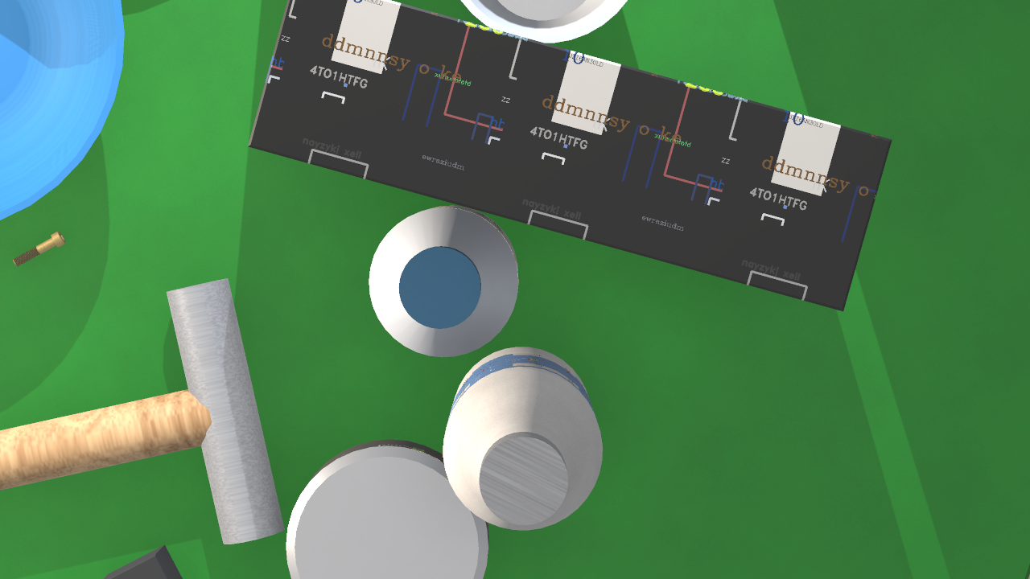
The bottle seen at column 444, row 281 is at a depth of 35.2 in.
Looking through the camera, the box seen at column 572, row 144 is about 30.2 in away.
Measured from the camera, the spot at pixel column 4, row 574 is 41.6 in away.
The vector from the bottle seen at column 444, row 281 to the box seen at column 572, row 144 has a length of 5.5 in.
